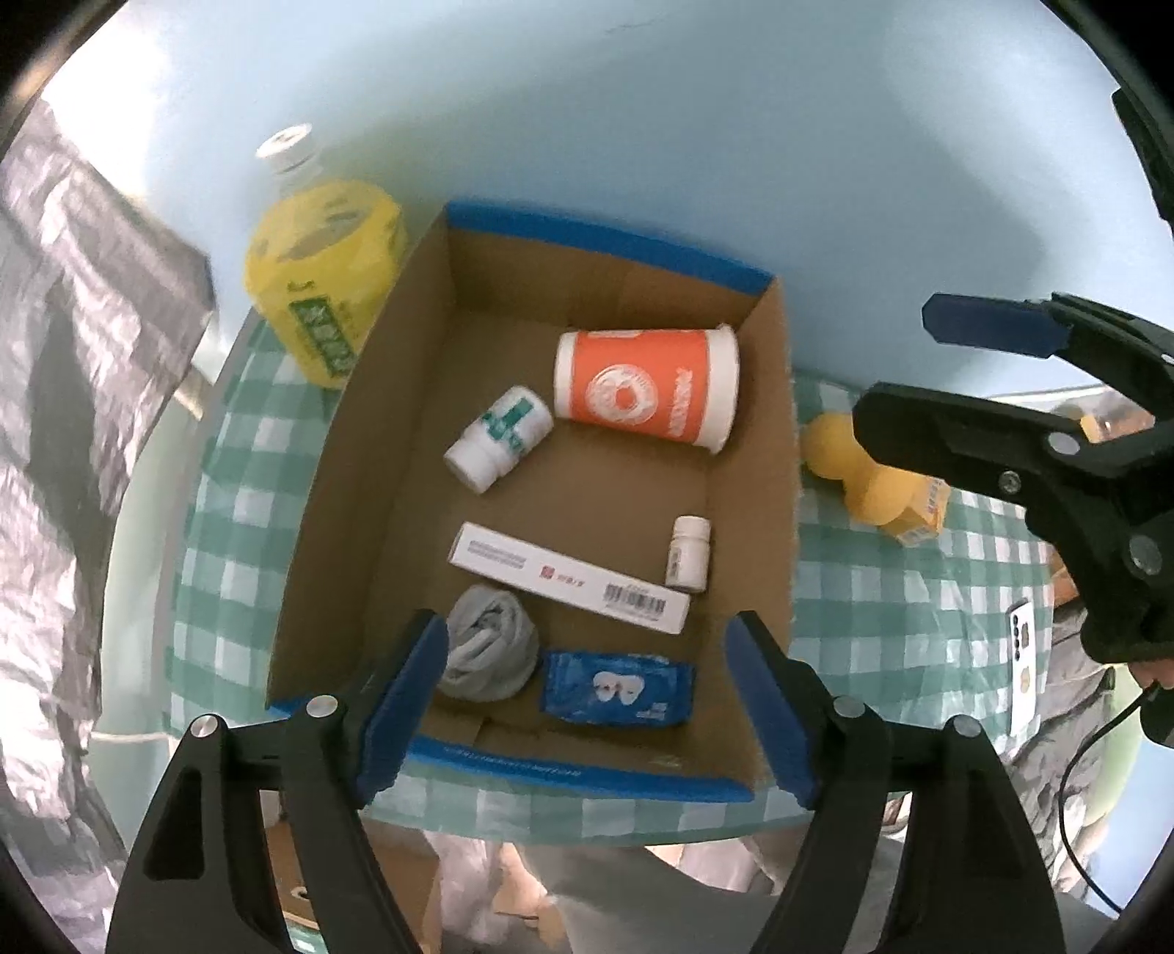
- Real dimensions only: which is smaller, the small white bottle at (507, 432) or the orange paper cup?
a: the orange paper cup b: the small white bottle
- b
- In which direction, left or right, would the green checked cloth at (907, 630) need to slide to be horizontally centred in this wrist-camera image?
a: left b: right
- a
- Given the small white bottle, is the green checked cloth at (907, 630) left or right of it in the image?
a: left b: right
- b
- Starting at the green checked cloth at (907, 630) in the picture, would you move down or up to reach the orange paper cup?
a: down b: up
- b
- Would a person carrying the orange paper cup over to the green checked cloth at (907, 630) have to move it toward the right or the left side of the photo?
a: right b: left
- a
